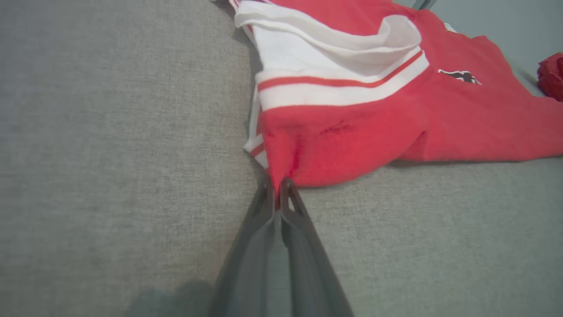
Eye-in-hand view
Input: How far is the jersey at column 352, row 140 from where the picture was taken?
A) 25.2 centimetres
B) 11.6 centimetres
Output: B
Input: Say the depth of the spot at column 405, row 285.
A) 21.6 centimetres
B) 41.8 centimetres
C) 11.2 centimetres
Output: C
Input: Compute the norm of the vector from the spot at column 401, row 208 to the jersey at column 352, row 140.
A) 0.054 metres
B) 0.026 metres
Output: A
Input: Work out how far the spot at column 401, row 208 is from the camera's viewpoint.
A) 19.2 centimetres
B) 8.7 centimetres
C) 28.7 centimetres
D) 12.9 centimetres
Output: D
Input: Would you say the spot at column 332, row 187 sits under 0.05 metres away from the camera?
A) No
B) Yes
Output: A
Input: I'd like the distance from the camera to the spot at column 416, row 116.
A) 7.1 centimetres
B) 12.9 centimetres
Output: B
